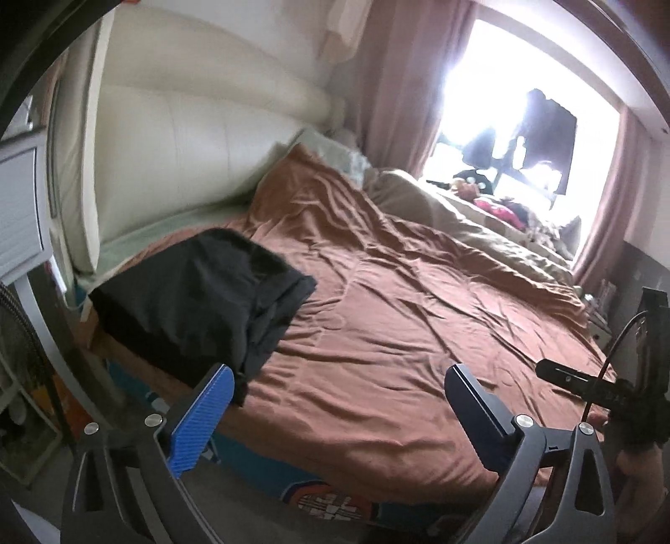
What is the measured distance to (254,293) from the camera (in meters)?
0.367

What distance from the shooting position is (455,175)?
195.0cm

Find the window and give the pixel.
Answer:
[503,105]

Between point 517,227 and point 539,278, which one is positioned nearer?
point 539,278

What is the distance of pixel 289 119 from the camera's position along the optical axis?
1.017 meters

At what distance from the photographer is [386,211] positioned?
1.164 m

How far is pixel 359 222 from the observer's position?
35.16 inches

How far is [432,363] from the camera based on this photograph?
433mm

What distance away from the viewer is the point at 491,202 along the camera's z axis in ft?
5.643

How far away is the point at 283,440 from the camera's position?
0.252 meters

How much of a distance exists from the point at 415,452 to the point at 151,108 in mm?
855

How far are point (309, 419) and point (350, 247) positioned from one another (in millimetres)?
606

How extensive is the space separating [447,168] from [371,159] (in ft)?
2.736

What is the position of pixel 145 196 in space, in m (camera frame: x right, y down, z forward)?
(-0.464, -0.230, 0.474)

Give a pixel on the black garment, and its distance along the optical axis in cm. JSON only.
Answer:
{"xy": [197, 293], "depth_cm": 32.1}

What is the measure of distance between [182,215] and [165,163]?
0.659 ft

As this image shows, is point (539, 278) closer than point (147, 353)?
No

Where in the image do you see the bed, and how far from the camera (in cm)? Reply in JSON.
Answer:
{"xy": [377, 335], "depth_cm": 46.6}

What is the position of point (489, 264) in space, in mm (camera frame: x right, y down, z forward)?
(650, -111, 950)

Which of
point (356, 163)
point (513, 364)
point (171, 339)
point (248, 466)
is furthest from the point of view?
point (356, 163)

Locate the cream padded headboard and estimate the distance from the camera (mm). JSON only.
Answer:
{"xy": [189, 159], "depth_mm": 556}
